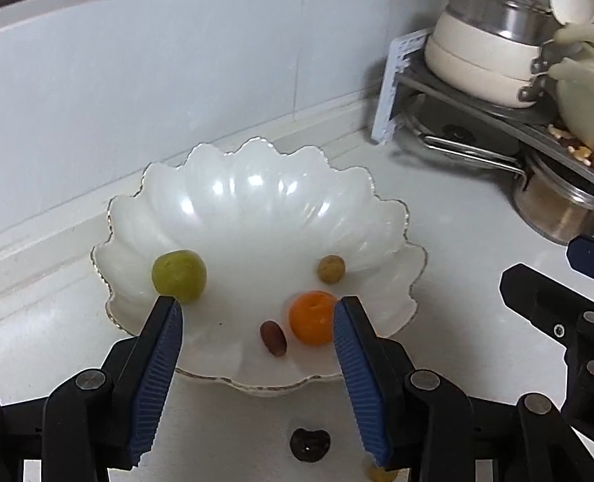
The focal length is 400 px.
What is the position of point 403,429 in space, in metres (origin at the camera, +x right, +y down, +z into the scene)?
(0.023, 0.039, 0.074)

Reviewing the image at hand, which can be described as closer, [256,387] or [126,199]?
[256,387]

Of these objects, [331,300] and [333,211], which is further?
[333,211]

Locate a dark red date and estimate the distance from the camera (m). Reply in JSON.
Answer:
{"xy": [272, 338], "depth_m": 0.320}

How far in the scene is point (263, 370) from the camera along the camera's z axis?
11.86 inches

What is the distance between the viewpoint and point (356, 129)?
0.600 meters

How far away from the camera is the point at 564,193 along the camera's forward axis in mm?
409

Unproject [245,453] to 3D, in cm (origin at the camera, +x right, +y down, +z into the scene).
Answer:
(-3.5, 16.4, 27.0)

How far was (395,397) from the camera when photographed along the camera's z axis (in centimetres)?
7.9

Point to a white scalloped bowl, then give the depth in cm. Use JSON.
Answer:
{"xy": [262, 187], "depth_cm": 43.4}

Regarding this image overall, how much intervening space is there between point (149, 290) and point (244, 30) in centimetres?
27.8

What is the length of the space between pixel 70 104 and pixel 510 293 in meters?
0.348

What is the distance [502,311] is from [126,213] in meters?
0.401

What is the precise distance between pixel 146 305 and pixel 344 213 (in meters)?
0.219

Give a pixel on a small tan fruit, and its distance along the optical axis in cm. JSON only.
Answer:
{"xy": [331, 268], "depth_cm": 36.9}

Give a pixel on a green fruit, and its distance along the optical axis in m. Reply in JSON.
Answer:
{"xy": [178, 274], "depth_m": 0.321}

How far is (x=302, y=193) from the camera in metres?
0.432

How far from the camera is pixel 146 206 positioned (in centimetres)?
36.9

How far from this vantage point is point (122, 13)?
0.268m

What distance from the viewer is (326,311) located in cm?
31.9

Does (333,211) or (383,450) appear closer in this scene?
(383,450)
